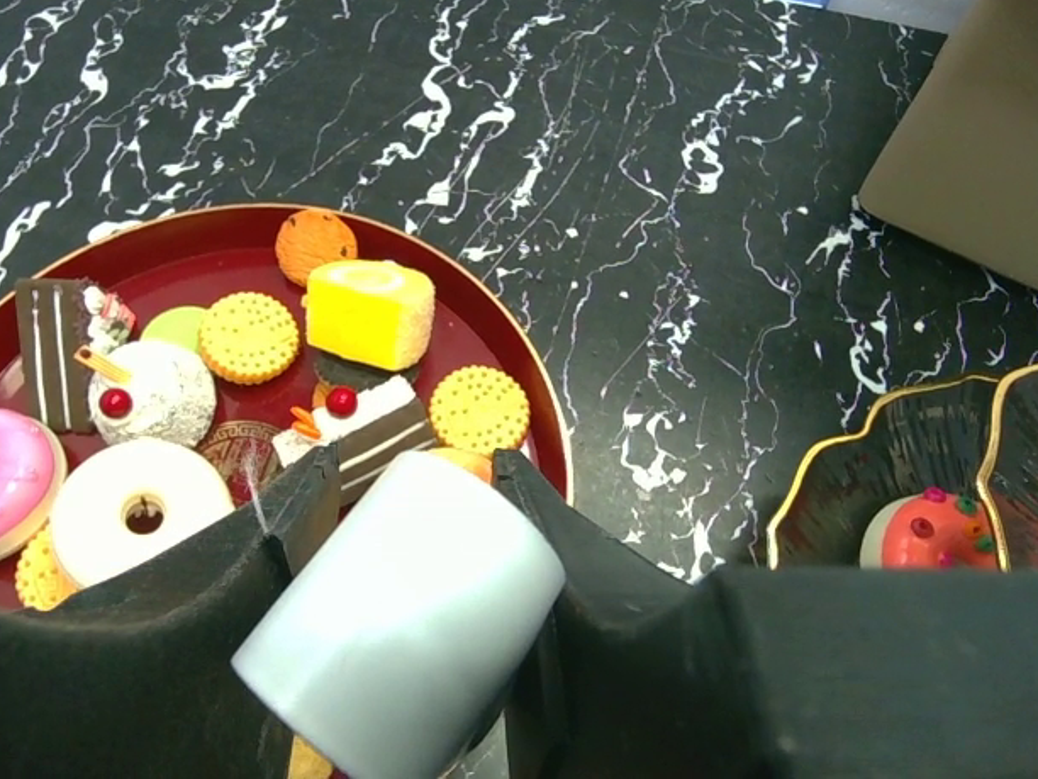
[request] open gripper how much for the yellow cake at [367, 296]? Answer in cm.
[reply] ~6.0 cm.
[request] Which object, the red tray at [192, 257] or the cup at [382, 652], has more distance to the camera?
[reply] The red tray.
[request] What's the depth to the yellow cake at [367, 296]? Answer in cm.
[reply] ~32.6 cm.
